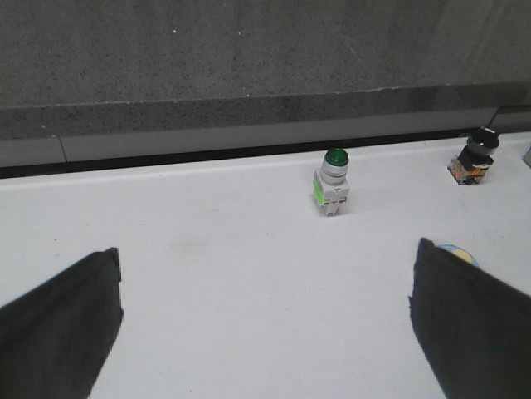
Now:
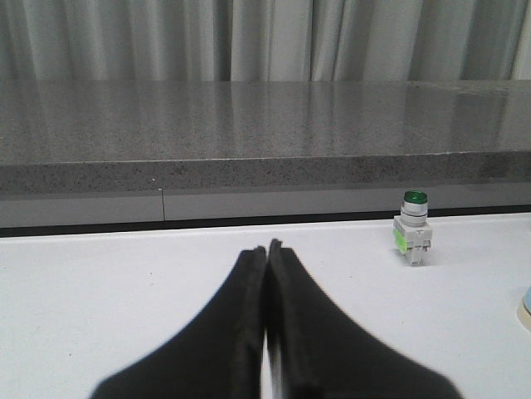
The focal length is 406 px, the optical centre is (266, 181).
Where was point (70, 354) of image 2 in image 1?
out of view
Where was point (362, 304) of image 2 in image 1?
[275, 268]
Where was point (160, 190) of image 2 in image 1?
[54, 137]
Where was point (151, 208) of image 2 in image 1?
[48, 152]
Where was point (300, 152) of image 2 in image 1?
[220, 88]
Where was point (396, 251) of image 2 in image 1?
[314, 198]
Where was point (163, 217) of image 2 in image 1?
[65, 159]
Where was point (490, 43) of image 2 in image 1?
out of view
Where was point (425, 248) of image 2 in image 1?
[341, 202]
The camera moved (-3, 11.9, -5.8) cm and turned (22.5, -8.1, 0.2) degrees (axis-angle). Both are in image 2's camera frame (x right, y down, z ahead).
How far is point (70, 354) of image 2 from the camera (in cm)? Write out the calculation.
In image 1: out of view, so can't triangulate
Estimated depth ~ 33.7 cm
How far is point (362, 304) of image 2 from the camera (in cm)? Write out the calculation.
In image 1: (275, 268)
Lens distortion: small
Without the rotation = (275, 268) rotated by (-22.5, 8.1, -0.2) degrees = (342, 464)
Shift in y = 464 - 304 = 160 px
Pixels from centre = 464 - 181 = 283 px
Depth = (focal length * move down - pixels from centre * move ahead) / shift = (406 * 11.9 - 283 * (-5.8)) / 160 = (4831.4 - (-1641.4)) / 160 = 6472.8 / 160 = 40.5 cm
